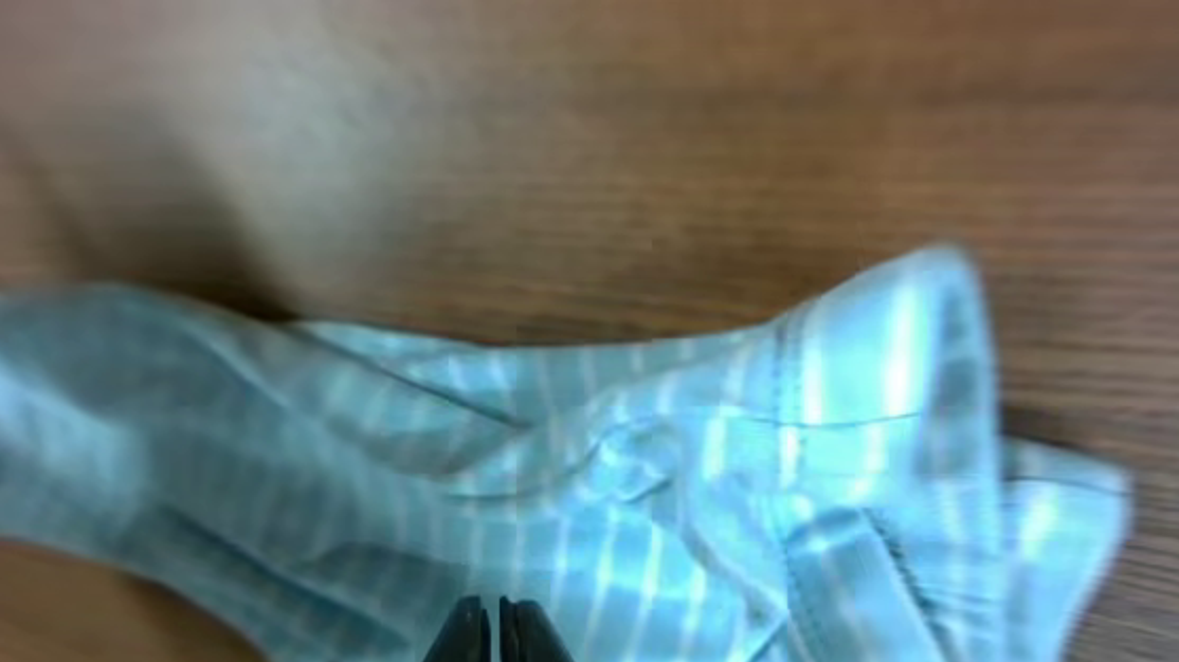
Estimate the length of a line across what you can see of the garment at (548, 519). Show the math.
Physical size ≈ 27.8 cm
Opposite edges: (23, 539), (1127, 497)
Size in the image = √((1127 - 23)² + (539 - 497)²) = 1105 px
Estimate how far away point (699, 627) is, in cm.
13.9
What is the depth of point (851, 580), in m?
0.125
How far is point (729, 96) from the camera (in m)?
0.135
